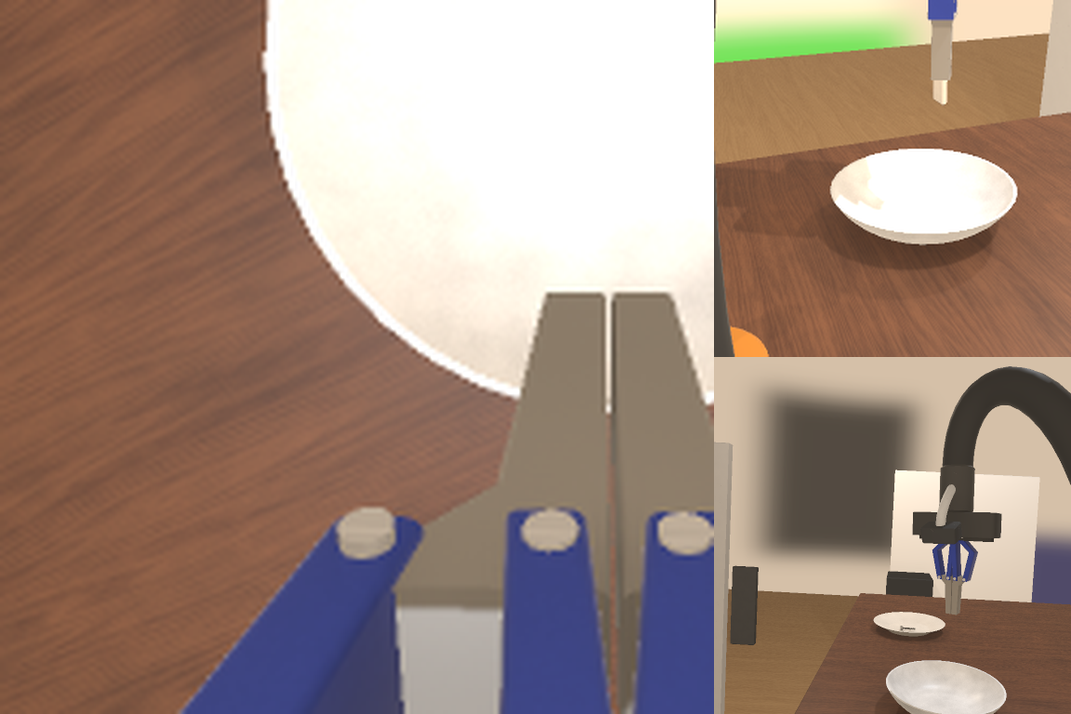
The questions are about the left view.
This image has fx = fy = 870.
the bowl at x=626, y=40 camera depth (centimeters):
23.2
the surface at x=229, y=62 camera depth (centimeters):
27.5
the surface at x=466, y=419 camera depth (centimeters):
31.1
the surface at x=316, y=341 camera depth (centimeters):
31.3
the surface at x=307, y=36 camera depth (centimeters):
23.2
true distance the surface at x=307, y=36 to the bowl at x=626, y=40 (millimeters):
89
